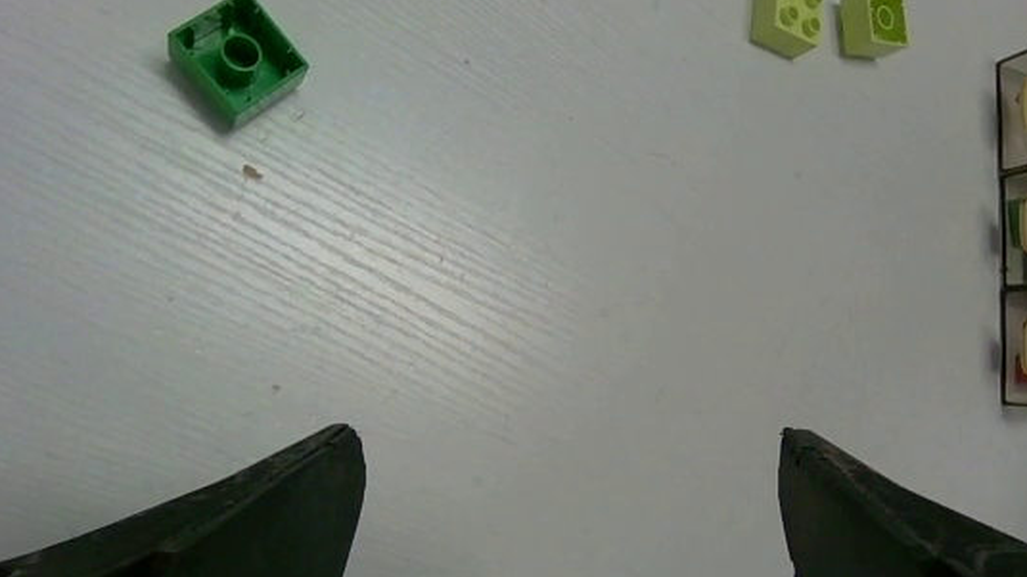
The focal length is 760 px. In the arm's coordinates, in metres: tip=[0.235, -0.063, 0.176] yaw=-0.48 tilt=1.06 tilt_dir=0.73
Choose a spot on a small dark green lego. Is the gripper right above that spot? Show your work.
Small dark green lego: at (232, 50)
Spot straight below the gripper: (352, 429)
Gap right in the image ≈ -0.049 m
Gap up in the image ≈ 0.131 m
Image right, in the arm's axes = (cos(yaw), sin(yaw)) = (cos(-0.48), sin(-0.48)) = (0.887, -0.462)
Image up, in the arm's axes = (-sin(yaw), cos(yaw)) = (0.462, 0.887)
Move = gap right · image right + gap up · image up = -0.049 · (0.887, -0.462) + 0.131 · (0.462, 0.887) = (0.017, 0.139) m
Target = tip + move = (0.235, -0.063) + (0.017, 0.139) = (0.252, 0.076) m
Distance to move = √(0.017² + 0.139²) = 0.140 m
Lined up (within 0.02 m)? 0.140 ≥ 0.02, so no
